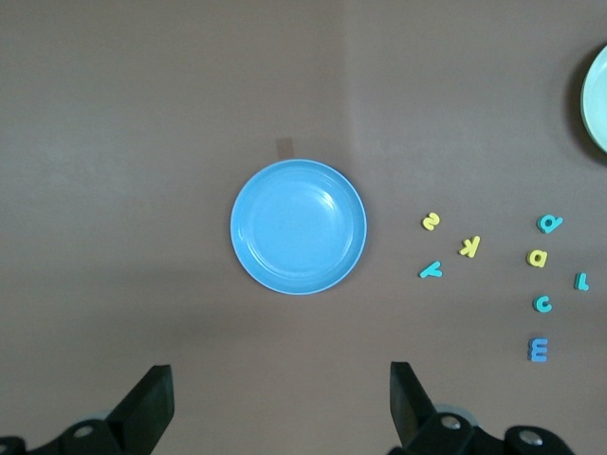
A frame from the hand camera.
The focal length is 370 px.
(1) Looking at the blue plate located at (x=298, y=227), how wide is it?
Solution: 197 mm
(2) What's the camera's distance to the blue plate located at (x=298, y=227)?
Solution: 552 mm
